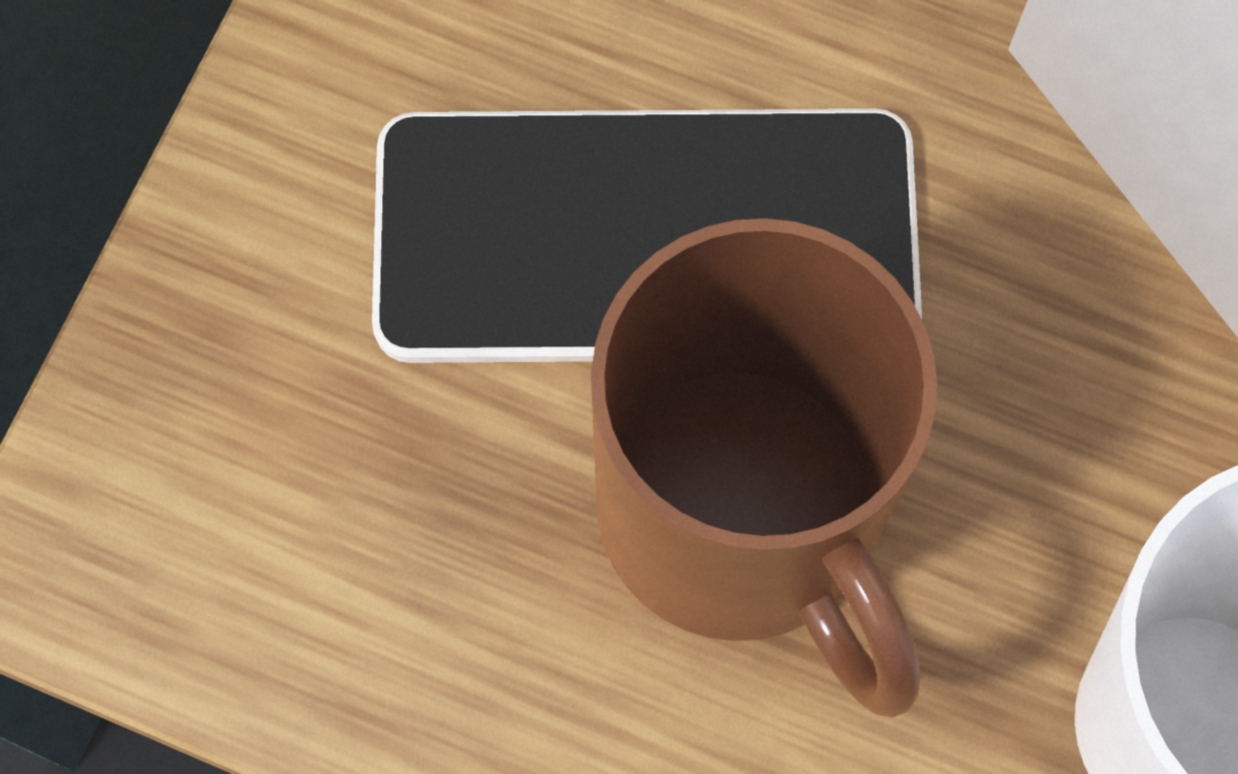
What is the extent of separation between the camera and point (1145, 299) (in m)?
0.590

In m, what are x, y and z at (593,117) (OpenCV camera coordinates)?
(-0.007, -0.077, 0.597)

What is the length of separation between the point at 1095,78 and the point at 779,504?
0.477ft

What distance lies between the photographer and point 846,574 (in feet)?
1.538

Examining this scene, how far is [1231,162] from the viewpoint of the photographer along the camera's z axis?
0.533 metres

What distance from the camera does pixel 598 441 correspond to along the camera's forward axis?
1.560 feet

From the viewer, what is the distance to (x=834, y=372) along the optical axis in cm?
54.8

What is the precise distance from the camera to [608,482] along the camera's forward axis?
486 millimetres

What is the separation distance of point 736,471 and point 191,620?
0.152 meters

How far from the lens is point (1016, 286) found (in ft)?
1.938

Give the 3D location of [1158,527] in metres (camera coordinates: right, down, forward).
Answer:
(0.117, 0.031, 0.456)

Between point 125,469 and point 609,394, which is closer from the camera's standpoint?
point 609,394

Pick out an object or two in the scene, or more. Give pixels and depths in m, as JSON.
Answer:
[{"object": "phone", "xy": [596, 204], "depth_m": 0.589}]

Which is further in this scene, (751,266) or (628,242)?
(628,242)

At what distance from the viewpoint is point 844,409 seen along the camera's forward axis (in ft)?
1.847

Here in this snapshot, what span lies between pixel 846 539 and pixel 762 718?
10.5 cm

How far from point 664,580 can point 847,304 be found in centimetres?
8.1
